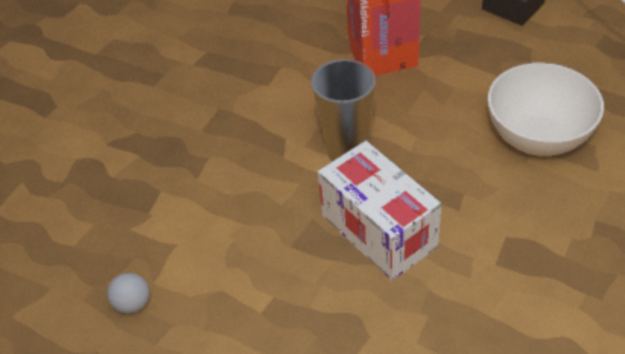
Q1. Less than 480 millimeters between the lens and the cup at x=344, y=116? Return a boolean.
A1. False

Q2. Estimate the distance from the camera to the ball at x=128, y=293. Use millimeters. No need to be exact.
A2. 760 millimeters.

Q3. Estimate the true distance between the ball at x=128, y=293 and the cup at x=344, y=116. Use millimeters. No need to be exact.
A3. 282 millimeters.

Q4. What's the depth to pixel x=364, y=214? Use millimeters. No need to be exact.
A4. 757 millimeters.

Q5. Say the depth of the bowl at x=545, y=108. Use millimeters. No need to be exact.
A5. 923 millimeters.

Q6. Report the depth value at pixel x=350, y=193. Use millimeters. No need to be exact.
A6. 772 millimeters.

